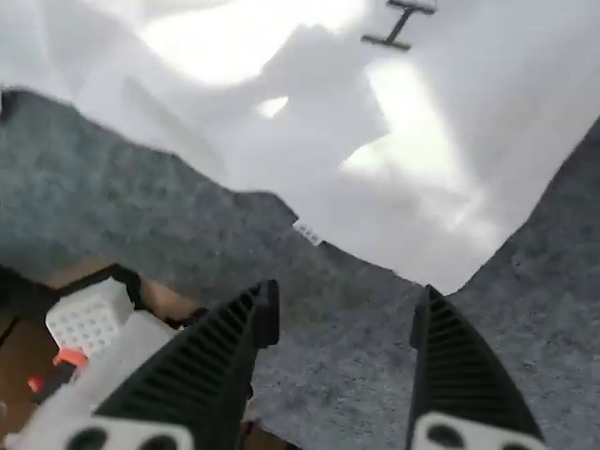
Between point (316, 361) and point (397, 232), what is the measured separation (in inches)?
4.10

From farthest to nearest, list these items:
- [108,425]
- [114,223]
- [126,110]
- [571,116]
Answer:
[114,223] → [126,110] → [571,116] → [108,425]

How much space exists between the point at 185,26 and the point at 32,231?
0.15 meters

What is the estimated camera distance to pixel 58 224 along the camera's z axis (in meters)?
0.22

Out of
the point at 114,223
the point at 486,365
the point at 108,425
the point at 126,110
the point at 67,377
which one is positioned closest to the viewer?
the point at 108,425

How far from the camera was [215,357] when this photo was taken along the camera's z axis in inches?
3.83

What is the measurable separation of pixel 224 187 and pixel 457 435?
5.52 inches

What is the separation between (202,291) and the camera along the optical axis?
228 mm

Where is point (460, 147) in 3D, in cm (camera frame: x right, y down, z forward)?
(5.6, -2.9, 15.6)

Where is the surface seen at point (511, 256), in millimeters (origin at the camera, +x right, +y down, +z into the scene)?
(85, 13, 178)

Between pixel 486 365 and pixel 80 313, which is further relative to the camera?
pixel 80 313

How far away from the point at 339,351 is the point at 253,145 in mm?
127

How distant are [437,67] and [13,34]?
0.527ft

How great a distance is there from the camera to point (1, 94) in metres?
0.18

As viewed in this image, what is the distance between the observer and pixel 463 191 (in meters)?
0.17

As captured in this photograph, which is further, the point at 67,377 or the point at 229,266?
the point at 67,377

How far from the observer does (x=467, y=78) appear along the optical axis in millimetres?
143

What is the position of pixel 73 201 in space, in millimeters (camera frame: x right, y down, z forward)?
(-116, -12, 209)

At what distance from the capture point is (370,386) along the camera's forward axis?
249mm

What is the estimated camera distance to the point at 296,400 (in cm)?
27.4

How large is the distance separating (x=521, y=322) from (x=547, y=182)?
74mm

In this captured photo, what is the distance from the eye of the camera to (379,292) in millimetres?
205
